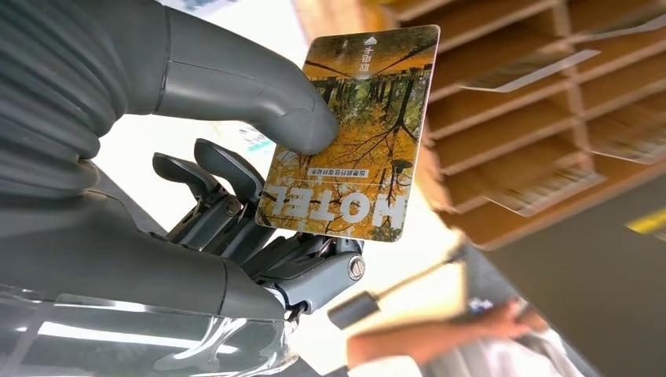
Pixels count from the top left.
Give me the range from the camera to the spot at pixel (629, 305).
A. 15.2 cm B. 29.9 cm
B.
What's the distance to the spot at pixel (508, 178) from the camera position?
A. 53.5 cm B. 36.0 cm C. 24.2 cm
C.
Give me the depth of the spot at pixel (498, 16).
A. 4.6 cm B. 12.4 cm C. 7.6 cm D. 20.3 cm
D.
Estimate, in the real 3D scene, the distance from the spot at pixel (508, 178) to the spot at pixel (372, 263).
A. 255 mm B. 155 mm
A.
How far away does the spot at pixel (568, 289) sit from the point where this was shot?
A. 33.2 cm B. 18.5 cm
A.
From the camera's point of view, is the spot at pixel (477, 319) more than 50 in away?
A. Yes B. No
B.
